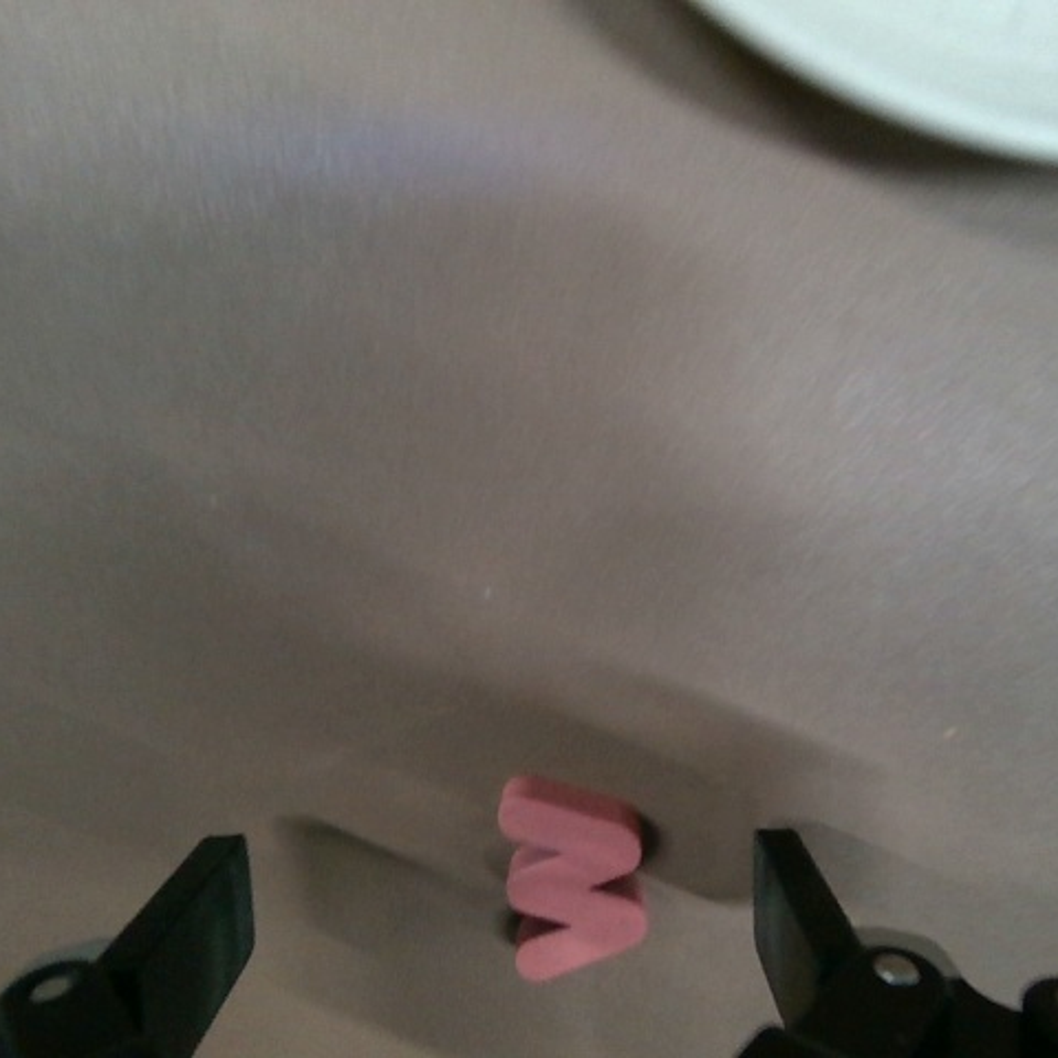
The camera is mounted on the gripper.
Measured along its longest side, the pink zigzag letter at (571,882) is about 0.031 m.
The pink zigzag letter at (571,882) is roughly 0.022 m across.
